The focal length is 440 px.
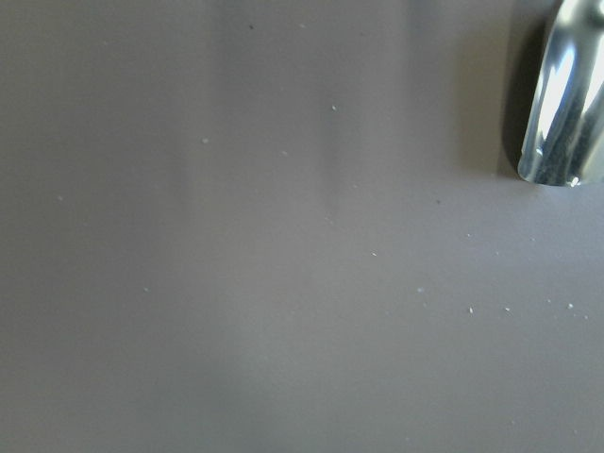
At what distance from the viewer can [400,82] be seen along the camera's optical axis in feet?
0.940

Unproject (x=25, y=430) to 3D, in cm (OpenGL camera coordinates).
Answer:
(-17.6, -13.0, -27.5)

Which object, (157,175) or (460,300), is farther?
(460,300)

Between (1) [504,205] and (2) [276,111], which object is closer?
(2) [276,111]

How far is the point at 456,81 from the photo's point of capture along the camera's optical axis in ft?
0.961

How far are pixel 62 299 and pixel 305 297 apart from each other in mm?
152

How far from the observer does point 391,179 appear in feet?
0.967

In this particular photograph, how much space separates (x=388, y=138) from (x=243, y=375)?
0.187 metres

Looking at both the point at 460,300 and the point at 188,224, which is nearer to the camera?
the point at 188,224

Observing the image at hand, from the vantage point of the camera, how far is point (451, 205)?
0.304 metres

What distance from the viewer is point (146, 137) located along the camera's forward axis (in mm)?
265

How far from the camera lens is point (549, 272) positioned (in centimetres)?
32.5

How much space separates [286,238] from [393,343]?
0.358 ft

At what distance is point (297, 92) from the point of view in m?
0.276

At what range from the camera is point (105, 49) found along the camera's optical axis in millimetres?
254

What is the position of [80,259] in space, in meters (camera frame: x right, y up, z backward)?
(-0.136, -0.021, -0.267)

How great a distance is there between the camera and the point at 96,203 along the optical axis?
0.869 ft

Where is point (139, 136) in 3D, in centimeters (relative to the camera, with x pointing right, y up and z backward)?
(-9.9, 5.4, -26.4)

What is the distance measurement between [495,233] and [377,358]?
0.403 ft

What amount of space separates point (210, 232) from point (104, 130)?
0.287 ft

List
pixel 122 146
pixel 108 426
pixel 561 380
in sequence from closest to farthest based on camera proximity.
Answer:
1. pixel 122 146
2. pixel 108 426
3. pixel 561 380

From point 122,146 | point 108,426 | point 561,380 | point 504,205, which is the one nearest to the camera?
point 122,146

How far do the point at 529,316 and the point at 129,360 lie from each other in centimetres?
28.6
